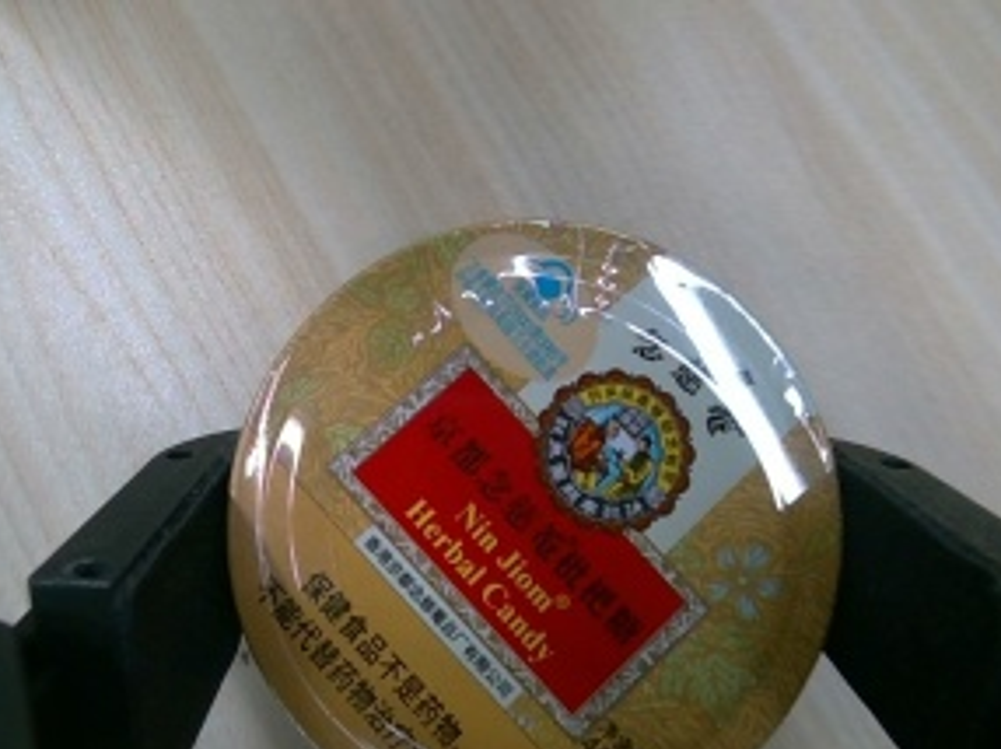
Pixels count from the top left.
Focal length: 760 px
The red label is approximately 15 mm in width.
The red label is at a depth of 89 mm.
